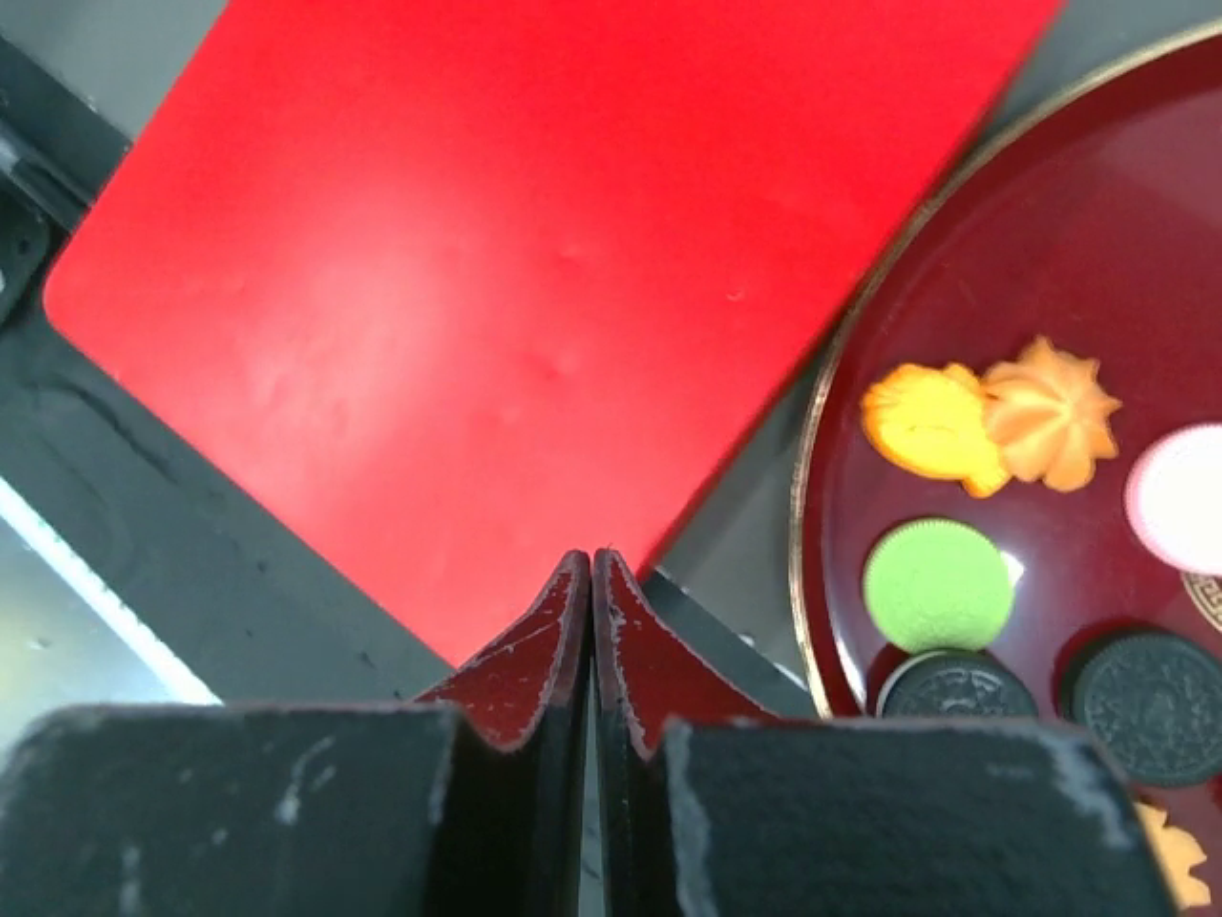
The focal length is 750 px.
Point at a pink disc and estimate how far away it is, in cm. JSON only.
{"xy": [1173, 495], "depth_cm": 22.0}
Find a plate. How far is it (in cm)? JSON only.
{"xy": [1075, 234], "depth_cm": 23.2}
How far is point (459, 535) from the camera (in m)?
0.20
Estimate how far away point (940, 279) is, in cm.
24.1
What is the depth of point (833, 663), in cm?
23.7
